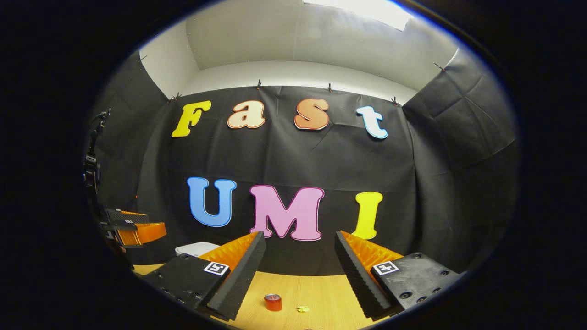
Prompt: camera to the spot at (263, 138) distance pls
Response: 0.776m

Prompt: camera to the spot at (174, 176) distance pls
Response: 0.672m

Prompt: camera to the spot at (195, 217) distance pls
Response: 0.653m

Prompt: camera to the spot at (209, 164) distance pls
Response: 0.715m

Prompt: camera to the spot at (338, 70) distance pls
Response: 1.564m

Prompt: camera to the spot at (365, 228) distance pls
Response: 0.652m

